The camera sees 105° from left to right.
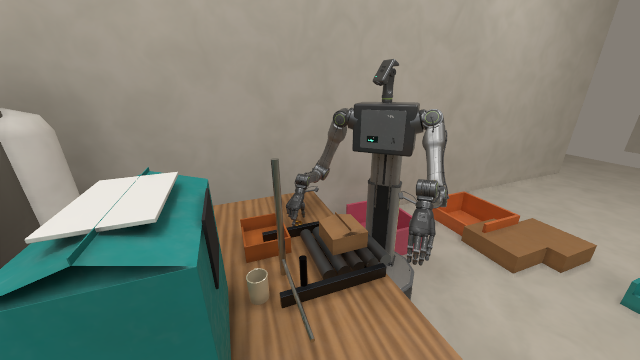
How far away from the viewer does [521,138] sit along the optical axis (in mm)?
3977

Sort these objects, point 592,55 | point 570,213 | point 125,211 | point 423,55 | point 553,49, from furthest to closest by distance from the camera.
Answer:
point 592,55
point 553,49
point 570,213
point 423,55
point 125,211

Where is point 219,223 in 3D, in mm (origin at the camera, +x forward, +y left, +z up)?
(1525, 615, -266)

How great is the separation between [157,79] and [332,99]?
159.9 centimetres

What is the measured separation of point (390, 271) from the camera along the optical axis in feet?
6.277

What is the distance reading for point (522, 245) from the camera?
232.6cm

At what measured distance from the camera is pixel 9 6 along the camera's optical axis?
166.5 centimetres

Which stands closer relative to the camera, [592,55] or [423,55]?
[423,55]

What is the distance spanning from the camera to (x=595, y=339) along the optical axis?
165.7cm

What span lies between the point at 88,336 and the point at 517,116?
16.131ft

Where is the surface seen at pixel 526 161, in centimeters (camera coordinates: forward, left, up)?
(422.2, -349.7, 31.3)

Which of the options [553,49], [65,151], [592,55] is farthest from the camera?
[592,55]

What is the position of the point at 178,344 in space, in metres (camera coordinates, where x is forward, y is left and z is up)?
(0.485, 0.275, -0.320)

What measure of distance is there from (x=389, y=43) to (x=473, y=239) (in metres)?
2.245

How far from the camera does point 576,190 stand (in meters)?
3.922

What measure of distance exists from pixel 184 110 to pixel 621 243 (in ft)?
15.062

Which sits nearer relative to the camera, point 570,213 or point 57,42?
point 57,42

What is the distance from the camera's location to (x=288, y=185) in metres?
2.815

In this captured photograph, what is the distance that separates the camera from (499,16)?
306.5 centimetres

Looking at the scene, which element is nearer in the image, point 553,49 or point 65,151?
point 65,151

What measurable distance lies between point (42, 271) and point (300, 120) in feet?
7.777

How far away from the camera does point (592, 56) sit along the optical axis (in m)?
3.928

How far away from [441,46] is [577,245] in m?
2.453
